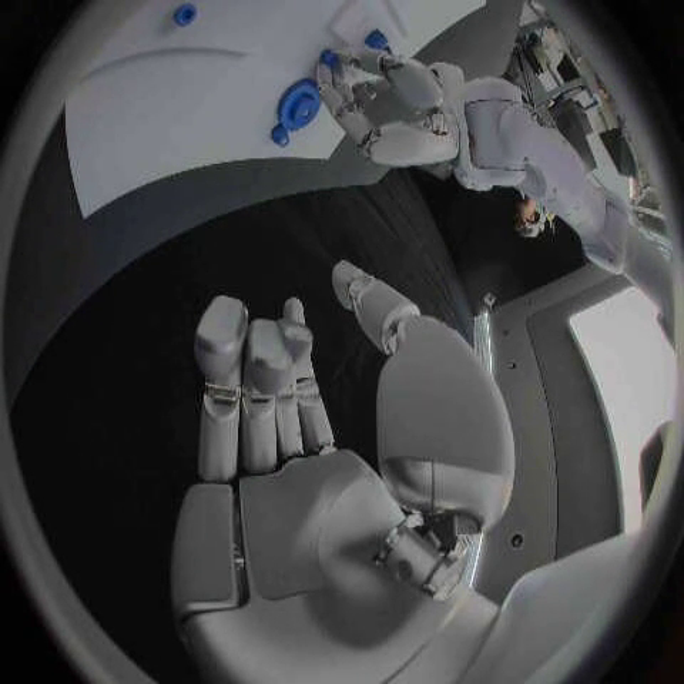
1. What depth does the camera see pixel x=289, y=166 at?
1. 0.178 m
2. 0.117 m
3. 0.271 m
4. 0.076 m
3
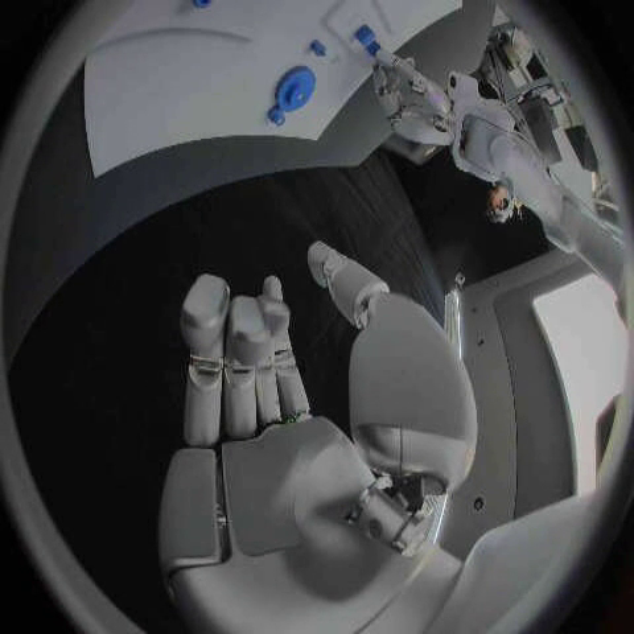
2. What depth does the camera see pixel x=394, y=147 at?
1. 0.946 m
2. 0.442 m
1
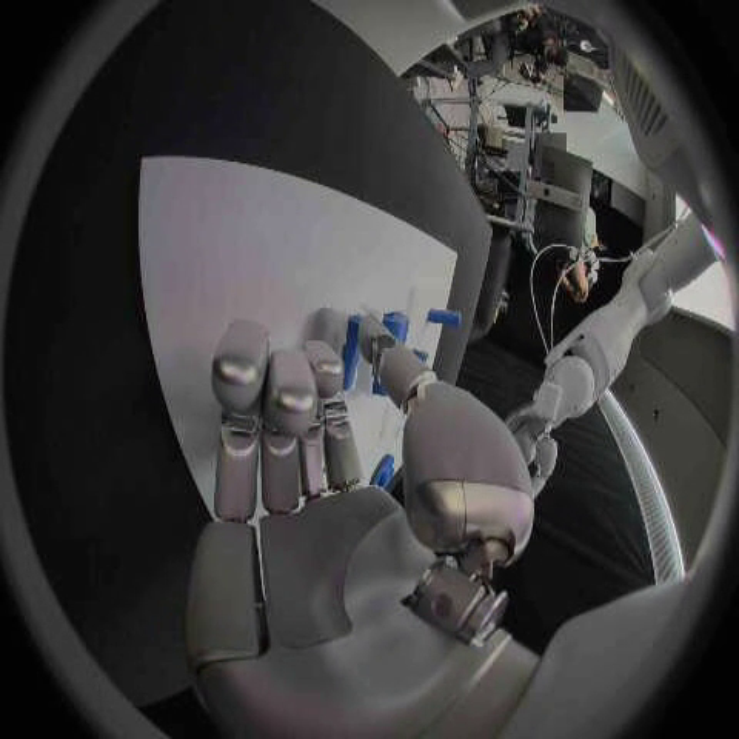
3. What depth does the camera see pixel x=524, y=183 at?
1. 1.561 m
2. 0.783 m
2
